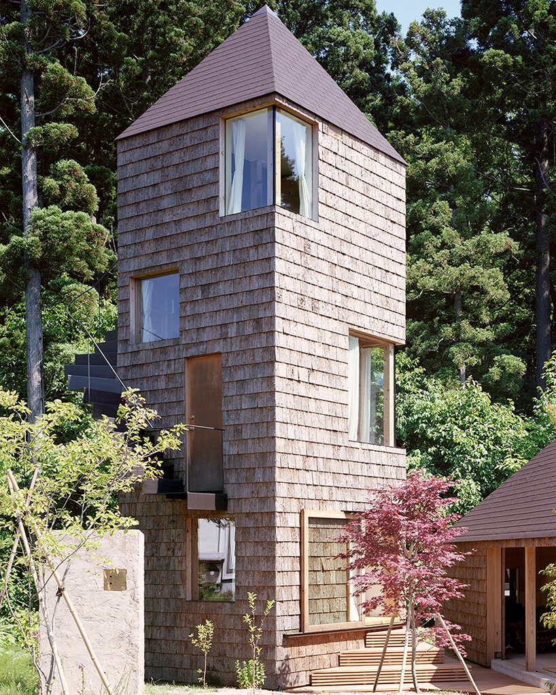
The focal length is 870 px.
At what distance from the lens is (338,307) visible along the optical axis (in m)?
13.1

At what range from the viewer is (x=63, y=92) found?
19516mm

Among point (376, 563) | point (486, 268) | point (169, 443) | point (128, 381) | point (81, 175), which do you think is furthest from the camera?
point (486, 268)

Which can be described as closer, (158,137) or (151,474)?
(151,474)

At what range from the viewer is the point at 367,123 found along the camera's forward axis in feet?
50.0

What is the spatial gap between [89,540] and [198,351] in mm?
4334

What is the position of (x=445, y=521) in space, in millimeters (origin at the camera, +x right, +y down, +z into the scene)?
(2154, 2233, 11164)

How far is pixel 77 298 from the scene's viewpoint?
18969 mm

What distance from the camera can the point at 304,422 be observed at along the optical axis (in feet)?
39.7

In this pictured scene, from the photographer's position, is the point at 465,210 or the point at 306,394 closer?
the point at 306,394

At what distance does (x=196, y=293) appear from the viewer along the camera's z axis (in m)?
12.7

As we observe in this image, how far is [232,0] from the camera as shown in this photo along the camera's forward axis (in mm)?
23969

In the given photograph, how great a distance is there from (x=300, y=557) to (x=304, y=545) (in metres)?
0.18

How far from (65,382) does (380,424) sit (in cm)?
793

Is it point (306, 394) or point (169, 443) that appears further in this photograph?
point (306, 394)

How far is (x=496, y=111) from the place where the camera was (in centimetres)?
2769

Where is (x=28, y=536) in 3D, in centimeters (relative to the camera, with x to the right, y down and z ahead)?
(-295, 224, 1027)

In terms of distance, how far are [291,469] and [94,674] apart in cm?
364

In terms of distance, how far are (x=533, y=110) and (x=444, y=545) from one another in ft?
63.0

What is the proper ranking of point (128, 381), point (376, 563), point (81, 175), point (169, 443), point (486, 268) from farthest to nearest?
point (486, 268) → point (81, 175) → point (128, 381) → point (376, 563) → point (169, 443)

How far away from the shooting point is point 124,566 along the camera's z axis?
9.73m

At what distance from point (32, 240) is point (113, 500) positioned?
583 centimetres

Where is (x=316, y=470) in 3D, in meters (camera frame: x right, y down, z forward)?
(0.54, 1.73, 12.24)
